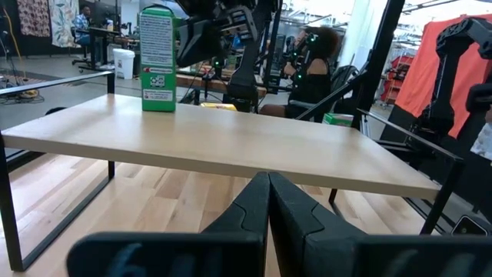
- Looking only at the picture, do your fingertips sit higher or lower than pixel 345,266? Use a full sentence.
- The fingertips are higher in the picture.
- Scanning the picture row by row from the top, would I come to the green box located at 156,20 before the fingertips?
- Yes.
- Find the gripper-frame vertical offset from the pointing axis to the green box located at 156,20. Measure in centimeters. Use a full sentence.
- For the arm to point straight at the green box located at 156,20, its up/down shift in the tool frame is 8.9 centimeters up.
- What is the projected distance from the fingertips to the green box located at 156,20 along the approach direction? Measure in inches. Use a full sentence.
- Along the gripper's pointing direction, the green box located at 156,20 lies ahead of the fingertips by 8.9 inches.
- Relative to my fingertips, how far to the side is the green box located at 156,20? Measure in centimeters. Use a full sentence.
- For the fingers to line up with the green box located at 156,20, the hand should shift 11.9 centimeters left.
